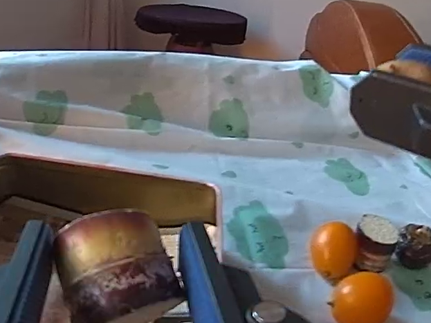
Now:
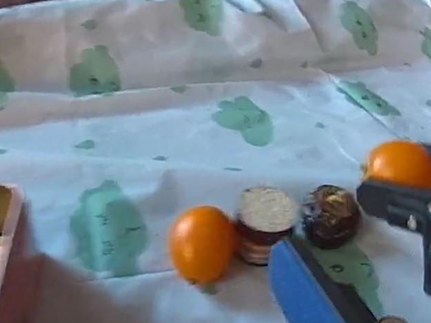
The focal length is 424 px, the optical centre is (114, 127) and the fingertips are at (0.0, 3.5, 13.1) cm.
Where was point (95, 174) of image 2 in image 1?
[244, 195]
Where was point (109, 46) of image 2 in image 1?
[243, 101]
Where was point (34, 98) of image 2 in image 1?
[182, 131]
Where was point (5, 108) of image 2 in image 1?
[159, 134]
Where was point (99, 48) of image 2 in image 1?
[235, 100]
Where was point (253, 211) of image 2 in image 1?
[370, 229]
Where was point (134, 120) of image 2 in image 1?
[263, 162]
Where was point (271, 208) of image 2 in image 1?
[382, 229]
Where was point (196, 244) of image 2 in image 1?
[332, 248]
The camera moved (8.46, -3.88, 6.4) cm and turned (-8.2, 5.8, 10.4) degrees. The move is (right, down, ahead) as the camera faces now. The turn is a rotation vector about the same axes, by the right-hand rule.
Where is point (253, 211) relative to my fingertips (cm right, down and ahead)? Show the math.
Same point in image 1: (370, 229)
Lens distortion: too large to triangulate
Depth ≈ 19.9 cm
Right of the camera ≈ 6.9 cm
Down from the camera ≈ 4.2 cm
Offset = (right, down, depth) - fingertips = (6.9, 4.2, 19.9) - (0.0, 3.5, 13.1) = (6.9, 0.7, 6.8) cm
If I closed now, would that point be between the fingertips? no
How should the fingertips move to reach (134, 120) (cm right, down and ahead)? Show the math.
Same point in image 1: (263, 162)
Lens distortion: too large to triangulate
Depth ≈ 32.4 cm
Right of the camera = (x - centre x) * depth / focal length = (134 - 114) * 32.4 / 424 = 1.5 cm
Down from the camera = (y - centre y) * depth / focal length = (120 - 127) * 32.4 / 424 = -0.5 cm
Offset = (right, down, depth) - fingertips = (1.5, -0.5, 32.4) - (0.0, 3.5, 13.1) = (1.5, -4.0, 19.3) cm
If I closed now, would that point be between the fingertips? no
